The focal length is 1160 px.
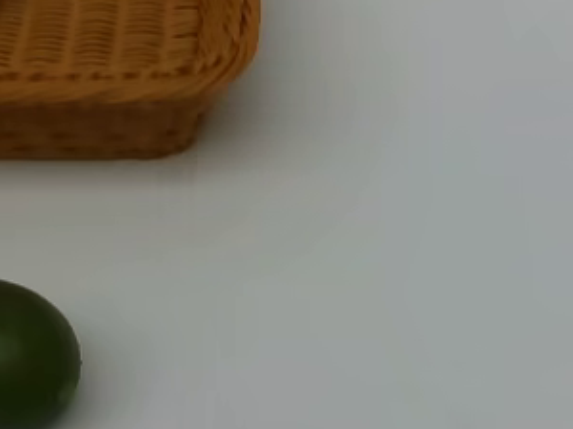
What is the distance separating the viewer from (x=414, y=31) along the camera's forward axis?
64.4cm

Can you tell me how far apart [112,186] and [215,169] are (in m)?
0.050

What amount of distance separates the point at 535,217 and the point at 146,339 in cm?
18.9

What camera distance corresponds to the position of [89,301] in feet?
1.654

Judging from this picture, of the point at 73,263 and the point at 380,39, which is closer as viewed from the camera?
the point at 73,263

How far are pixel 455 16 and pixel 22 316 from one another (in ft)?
1.072

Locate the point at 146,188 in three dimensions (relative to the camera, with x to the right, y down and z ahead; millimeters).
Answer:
(-67, -12, 555)

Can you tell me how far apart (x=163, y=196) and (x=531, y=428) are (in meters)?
0.203

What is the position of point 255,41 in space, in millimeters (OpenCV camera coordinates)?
(-14, -79, 539)

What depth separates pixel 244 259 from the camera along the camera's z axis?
523mm

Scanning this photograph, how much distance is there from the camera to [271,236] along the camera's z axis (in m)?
0.532

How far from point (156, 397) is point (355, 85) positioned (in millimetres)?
220

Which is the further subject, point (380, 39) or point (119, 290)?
point (380, 39)

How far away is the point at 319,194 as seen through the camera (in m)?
0.553

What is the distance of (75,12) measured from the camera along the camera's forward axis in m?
0.662

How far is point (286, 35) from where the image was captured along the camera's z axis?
64.2 centimetres

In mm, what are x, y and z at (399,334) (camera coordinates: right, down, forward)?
(48, 51, 491)

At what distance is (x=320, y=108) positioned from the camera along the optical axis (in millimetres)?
597

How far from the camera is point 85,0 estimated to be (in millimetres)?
669

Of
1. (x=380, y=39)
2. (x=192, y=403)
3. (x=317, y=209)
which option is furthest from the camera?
(x=380, y=39)

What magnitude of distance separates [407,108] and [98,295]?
0.629 feet

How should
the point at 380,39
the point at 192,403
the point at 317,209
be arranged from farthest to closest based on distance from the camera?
1. the point at 380,39
2. the point at 317,209
3. the point at 192,403
